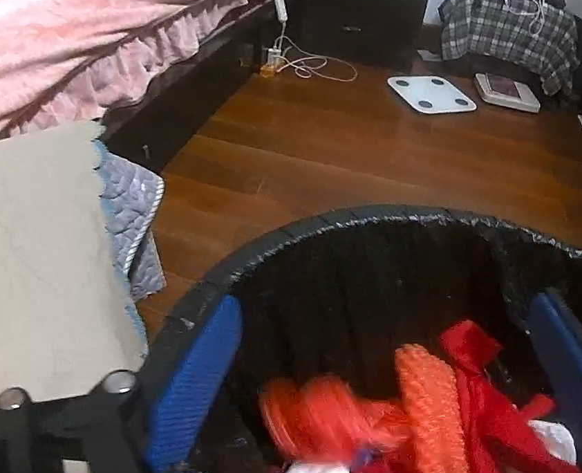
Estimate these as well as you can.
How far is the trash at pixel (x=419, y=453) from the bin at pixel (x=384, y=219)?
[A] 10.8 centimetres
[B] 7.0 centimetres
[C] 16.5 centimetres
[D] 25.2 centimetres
C
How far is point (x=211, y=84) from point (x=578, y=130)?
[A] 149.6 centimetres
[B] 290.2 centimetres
A
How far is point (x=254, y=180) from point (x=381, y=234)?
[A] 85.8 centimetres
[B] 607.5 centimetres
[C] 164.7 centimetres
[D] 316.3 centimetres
A
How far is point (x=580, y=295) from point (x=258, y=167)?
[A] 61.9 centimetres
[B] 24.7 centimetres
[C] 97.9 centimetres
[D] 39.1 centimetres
C
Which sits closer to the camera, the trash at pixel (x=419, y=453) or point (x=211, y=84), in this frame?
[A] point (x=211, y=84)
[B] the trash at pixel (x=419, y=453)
B
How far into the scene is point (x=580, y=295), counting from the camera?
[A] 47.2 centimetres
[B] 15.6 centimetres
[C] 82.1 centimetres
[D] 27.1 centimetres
D
